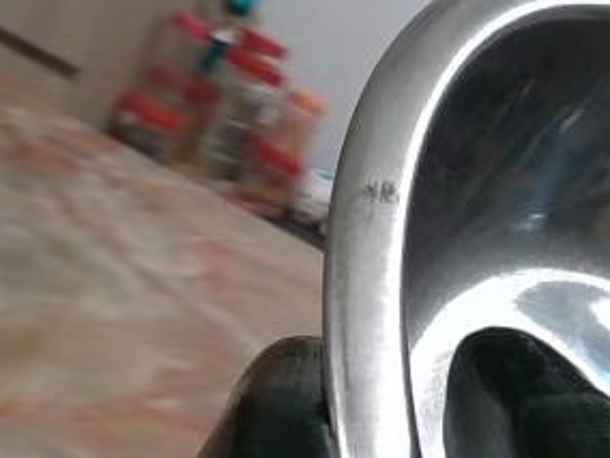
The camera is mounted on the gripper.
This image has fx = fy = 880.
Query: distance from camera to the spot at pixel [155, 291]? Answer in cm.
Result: 64.6
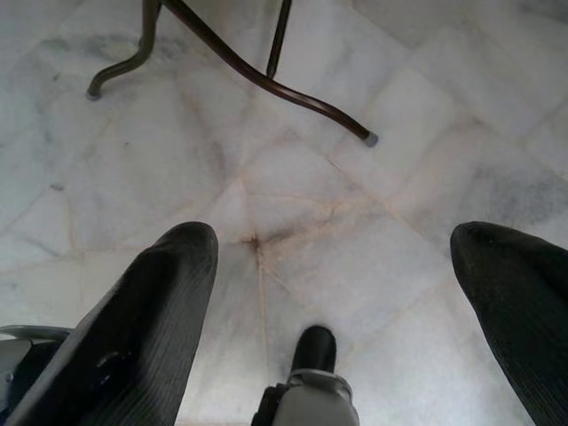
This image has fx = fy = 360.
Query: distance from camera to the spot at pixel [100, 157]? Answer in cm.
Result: 79.0
